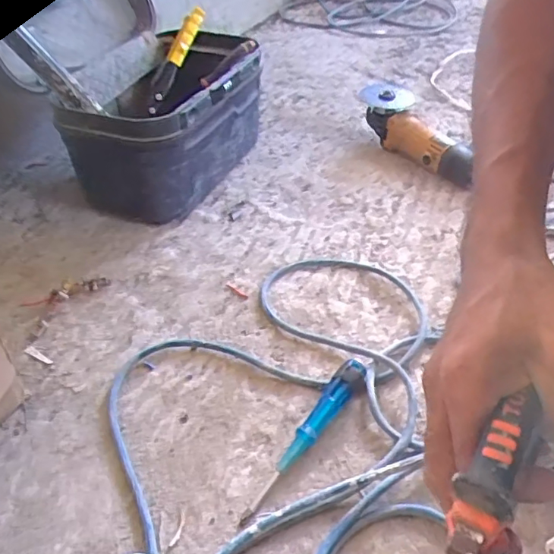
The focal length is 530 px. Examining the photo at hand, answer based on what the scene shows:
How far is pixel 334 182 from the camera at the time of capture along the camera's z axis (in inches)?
34.75

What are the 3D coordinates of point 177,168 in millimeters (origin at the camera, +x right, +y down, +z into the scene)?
(-137, -151, 737)

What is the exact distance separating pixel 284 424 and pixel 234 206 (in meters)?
0.389

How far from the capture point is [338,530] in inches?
17.70

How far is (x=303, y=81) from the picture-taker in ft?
3.732

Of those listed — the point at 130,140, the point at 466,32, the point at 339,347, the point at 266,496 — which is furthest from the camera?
the point at 466,32

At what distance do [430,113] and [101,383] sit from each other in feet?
2.631

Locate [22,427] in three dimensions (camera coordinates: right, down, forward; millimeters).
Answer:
(-256, 151, 533)

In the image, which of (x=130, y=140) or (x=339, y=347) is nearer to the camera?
(x=339, y=347)

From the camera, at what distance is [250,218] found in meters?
0.804

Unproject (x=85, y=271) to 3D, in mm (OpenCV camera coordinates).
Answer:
(-258, -8, 715)

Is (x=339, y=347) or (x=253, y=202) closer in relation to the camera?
(x=339, y=347)

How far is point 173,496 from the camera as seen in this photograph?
0.488 meters

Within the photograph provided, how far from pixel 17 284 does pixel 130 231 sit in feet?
0.543

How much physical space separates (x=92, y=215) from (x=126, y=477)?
0.425 m

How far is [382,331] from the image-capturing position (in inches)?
25.05

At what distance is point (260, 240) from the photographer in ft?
2.517

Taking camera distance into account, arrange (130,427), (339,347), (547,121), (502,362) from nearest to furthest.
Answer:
(502,362) → (547,121) → (130,427) → (339,347)

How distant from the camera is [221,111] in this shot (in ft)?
2.529

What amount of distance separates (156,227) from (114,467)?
0.370 meters

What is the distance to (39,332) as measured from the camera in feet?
2.034

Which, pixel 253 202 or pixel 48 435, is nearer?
pixel 48 435

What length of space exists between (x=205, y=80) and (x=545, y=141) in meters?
0.627
